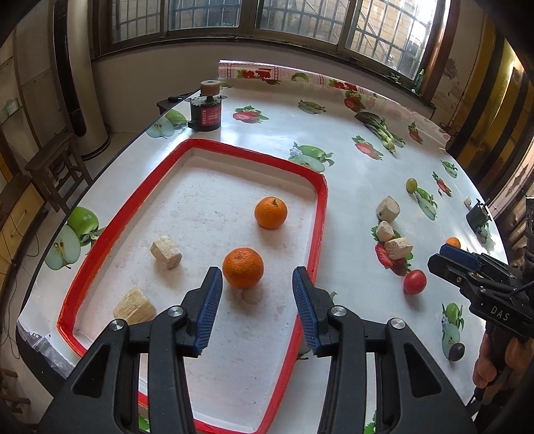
Using screen coordinates where y increases downward, is the dy needed to move a cursor from the orange located at x=243, y=264 to the red label located at x=210, y=116 positive or negative?
Options: positive | negative
negative
If a lamp at the camera lit two equally pale objects, which would get more light, the orange located at x=243, y=264 or the red label located at x=210, y=116?
Options: the orange | the red label
the orange
